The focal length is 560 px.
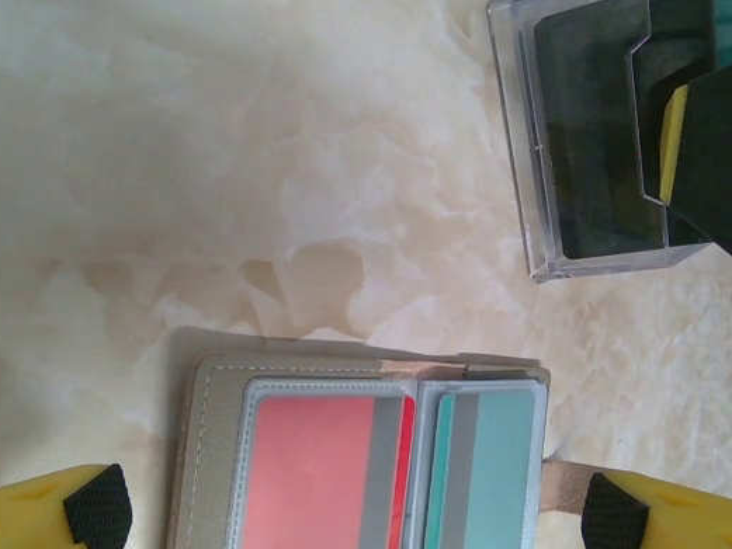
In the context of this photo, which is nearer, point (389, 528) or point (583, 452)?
point (389, 528)

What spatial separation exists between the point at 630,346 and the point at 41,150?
285 mm

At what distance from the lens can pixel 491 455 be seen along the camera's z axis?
0.619 ft

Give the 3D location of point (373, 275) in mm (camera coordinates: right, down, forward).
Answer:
(2, 1, 163)

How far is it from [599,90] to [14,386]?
208 millimetres

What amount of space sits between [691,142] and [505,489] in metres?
0.127

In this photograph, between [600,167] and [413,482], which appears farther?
[600,167]

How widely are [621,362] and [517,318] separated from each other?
10.4cm

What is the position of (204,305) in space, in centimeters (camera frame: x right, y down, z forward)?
(-3.7, 0.7, 12.7)

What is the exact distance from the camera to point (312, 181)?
14.7cm

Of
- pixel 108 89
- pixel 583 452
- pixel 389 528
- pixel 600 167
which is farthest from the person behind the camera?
pixel 583 452

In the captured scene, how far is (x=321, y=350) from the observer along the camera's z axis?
150 mm

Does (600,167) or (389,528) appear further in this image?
(600,167)

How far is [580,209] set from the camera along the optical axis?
224 mm

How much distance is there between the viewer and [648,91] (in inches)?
7.93

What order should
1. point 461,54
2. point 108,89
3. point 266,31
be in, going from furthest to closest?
point 461,54, point 266,31, point 108,89

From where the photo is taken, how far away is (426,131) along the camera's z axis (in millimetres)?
178

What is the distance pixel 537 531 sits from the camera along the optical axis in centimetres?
23.2

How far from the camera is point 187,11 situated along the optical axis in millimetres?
123

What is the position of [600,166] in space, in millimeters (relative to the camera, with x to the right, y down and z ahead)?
(90, -41, 216)

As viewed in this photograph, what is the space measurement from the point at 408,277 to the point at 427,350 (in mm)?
26

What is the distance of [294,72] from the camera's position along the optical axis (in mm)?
143

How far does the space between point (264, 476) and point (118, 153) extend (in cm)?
7.9
